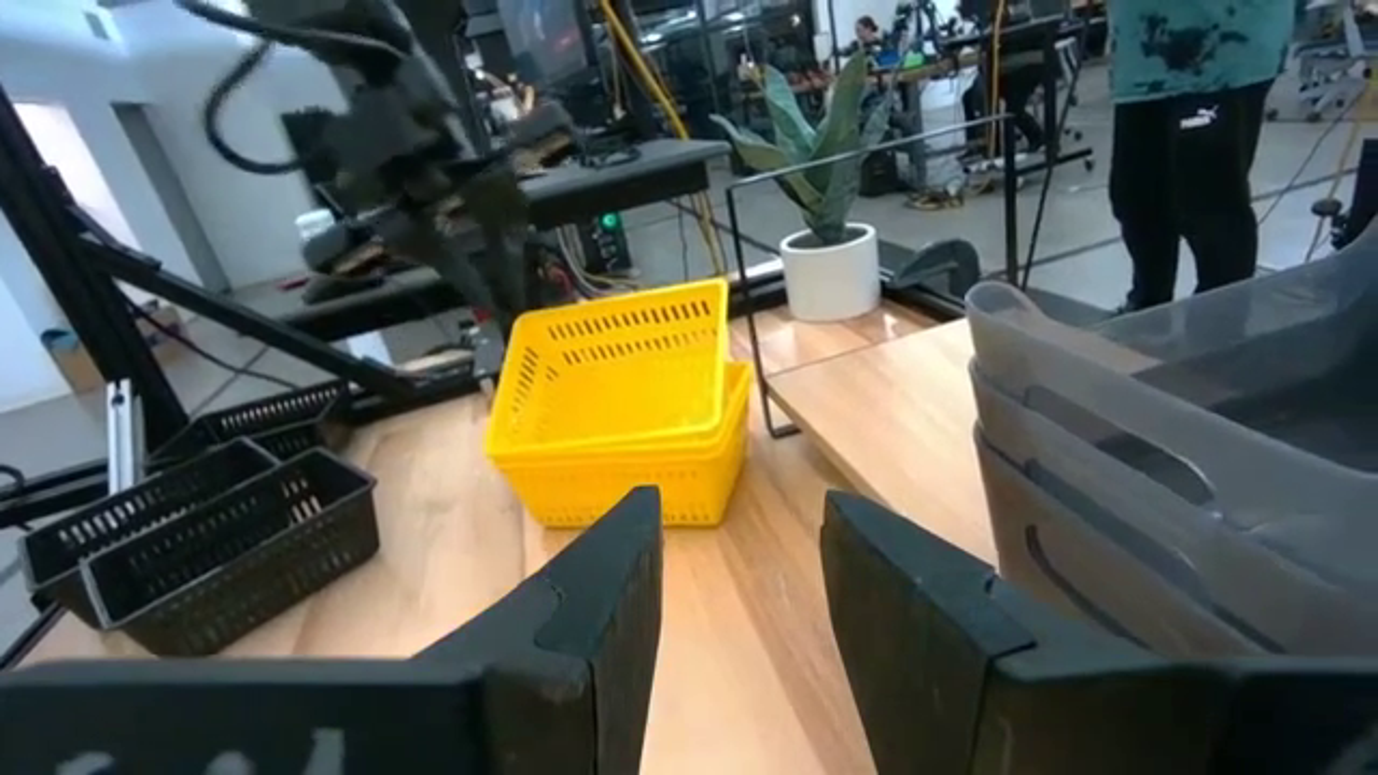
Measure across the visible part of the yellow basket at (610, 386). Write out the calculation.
True size ≈ 14.8 cm
Edges: (502, 379), (723, 359)
Size in the image = √((723 - 502)² + (379 - 359)²) = 222 px
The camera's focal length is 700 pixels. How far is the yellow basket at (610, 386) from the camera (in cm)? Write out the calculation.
Depth = focal length × true size / size in the image = 700 × 14.8 / 222 = 46.7 cm
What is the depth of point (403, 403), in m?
0.72
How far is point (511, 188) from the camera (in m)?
0.44
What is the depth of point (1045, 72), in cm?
343.2
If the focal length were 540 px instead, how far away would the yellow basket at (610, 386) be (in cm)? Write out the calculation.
Depth = focal length × true size / size in the image = 540 × 14.8 / 222 = 36.0 cm
